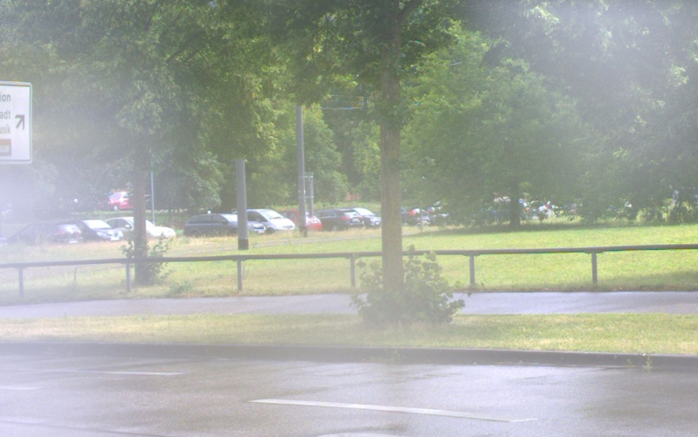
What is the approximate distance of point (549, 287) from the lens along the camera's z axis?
30868mm

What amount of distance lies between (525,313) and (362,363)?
492cm

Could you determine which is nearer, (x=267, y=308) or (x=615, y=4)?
(x=615, y=4)

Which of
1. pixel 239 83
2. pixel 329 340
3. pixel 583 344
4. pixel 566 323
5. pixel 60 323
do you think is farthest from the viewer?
pixel 239 83

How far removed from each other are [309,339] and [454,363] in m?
2.33

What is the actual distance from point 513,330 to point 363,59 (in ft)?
16.1

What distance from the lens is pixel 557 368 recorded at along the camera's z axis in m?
20.1

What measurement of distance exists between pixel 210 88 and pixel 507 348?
1720 cm

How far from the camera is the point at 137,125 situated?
37311mm

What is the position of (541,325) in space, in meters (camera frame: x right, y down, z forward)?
(2.33, 1.29, 24.05)

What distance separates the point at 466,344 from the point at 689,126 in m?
9.40

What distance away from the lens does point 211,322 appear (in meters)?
28.0

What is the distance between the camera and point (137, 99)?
36.3 meters

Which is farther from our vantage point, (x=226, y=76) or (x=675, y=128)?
(x=226, y=76)

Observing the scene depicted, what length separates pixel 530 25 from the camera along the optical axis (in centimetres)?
2385

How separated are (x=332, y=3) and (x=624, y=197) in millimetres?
39549

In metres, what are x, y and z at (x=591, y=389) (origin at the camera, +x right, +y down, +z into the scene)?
(2.07, 1.44, 16.85)

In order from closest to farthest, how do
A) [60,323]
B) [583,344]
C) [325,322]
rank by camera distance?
[583,344] < [325,322] < [60,323]

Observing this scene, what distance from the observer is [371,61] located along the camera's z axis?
26.1 metres

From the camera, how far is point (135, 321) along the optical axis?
28637mm

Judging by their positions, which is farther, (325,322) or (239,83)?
(239,83)

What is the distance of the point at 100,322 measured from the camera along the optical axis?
28862mm

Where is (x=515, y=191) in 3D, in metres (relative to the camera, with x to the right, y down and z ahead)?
(5.86, -0.94, 69.86)
